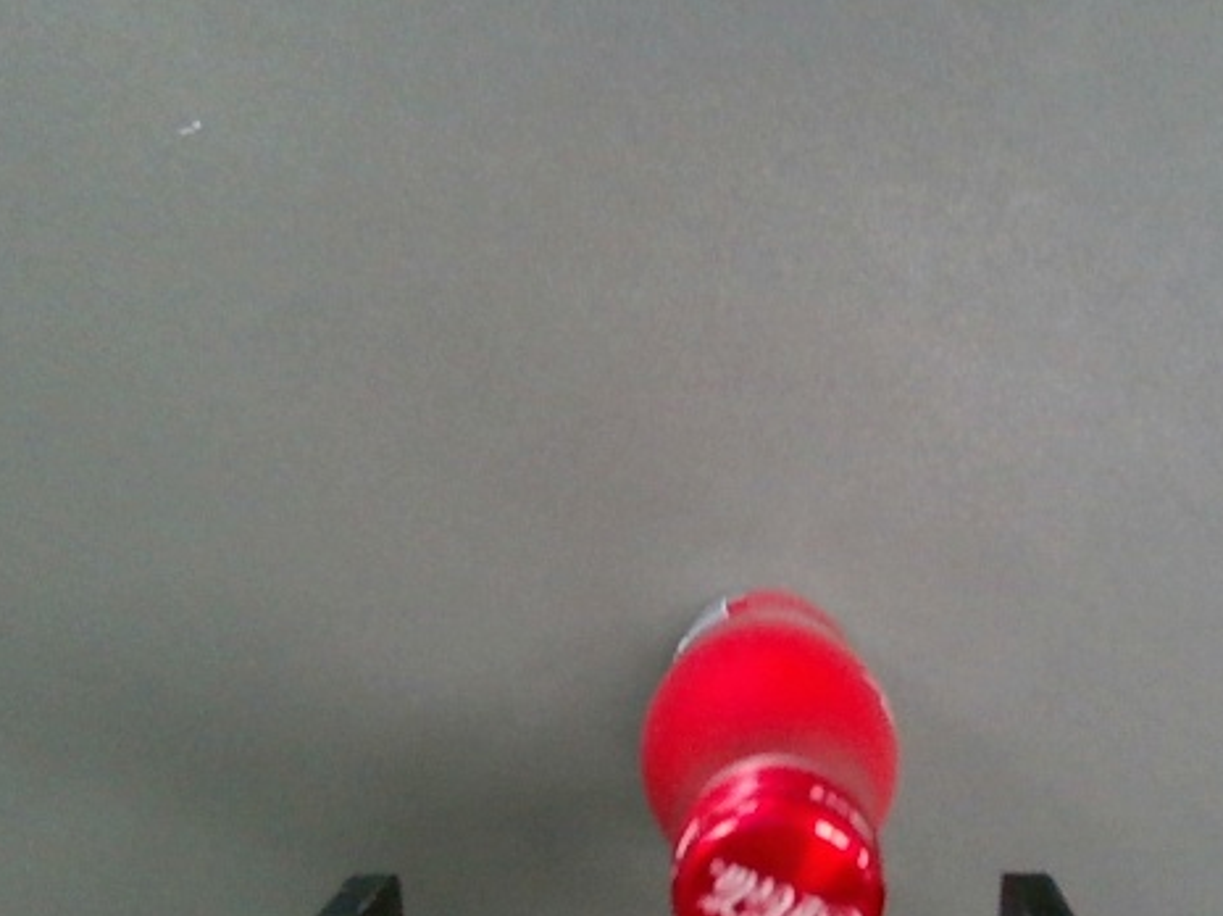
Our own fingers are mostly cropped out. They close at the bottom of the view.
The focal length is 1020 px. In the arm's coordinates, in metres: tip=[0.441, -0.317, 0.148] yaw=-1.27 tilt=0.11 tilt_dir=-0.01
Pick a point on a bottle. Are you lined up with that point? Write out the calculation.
Bottle: at (769, 733)
Spot straight below the gripper: (708, 711)
Gap right in the picture ≈ 0.012 m
Gap up in the picture ≈ 0.027 m (as if seen from straight overhead; perspective puts the point's pixel below the landing spot)
Picture right, in the arm's axes = (cos(yaw), sin(yaw)) = (cos(-1.27), sin(-1.27)) = (0.296, -0.955)
Picture up, in the arm's axes = (-sin(yaw), cos(yaw)) = (0.955, 0.296)
Move = gap right × picture right + gap up × picture up = 0.012 × (0.296, -0.955) + 0.027 × (0.955, 0.296) = (0.029, -0.003) m
New position = tip + move = (0.441, -0.317) + (0.029, -0.003) = (0.470, -0.320) m
Length of the move = √(0.029² + (-0.003)²) = 0.029 m
Lined up (within 0.02 m)? 0.029 ≥ 0.02, so no
